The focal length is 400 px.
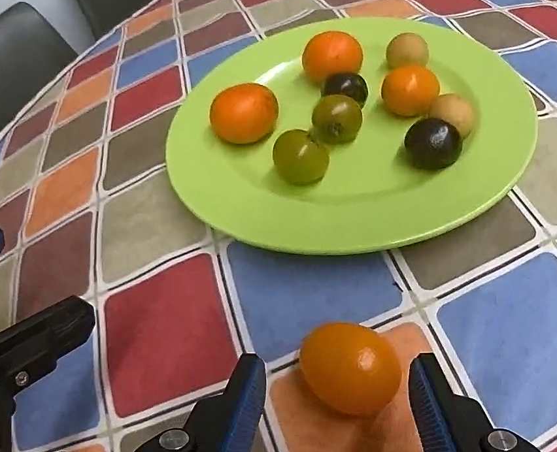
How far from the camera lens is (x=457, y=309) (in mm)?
155

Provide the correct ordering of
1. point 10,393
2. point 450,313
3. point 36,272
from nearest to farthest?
1. point 10,393
2. point 450,313
3. point 36,272

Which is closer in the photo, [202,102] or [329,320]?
[329,320]

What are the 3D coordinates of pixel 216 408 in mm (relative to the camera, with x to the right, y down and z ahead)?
(-17, 45, 92)

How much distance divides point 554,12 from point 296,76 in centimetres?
28.4

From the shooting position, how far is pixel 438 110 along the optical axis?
7.79 inches

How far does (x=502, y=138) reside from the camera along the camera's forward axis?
184 mm

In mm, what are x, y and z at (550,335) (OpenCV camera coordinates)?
(112, 45, 136)

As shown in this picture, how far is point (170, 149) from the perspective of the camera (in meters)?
0.23

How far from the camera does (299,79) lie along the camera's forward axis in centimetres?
27.5

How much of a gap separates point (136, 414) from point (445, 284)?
15.2 centimetres

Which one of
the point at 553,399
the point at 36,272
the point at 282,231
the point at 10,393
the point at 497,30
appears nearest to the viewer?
the point at 10,393

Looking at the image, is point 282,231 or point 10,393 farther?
point 282,231

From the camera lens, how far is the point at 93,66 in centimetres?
43.3

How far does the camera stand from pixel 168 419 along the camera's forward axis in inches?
6.21

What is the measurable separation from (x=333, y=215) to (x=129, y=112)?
23.1cm

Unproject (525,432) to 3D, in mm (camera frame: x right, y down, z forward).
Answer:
(91, 78, 117)

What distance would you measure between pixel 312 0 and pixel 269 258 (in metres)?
0.32

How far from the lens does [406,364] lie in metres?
0.15

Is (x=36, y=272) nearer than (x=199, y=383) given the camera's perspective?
No

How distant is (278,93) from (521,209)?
17.5cm

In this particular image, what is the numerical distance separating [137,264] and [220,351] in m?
0.08

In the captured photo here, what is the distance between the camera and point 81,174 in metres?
0.29
